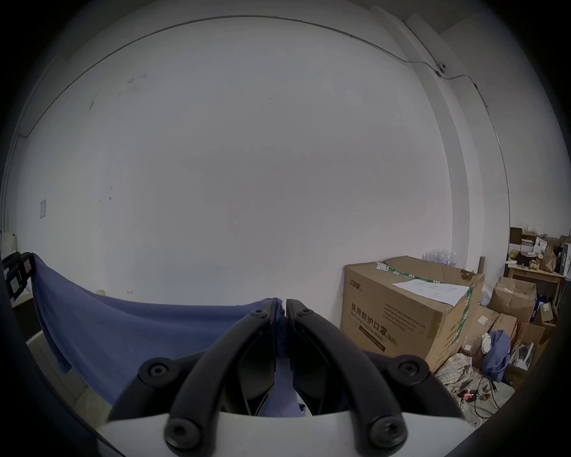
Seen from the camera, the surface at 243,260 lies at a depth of 779 millimetres.
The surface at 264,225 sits 790 millimetres from the camera.
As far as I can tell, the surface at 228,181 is 736 millimetres from the camera.
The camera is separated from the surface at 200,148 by 690 millimetres.
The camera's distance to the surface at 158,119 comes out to 614 millimetres.
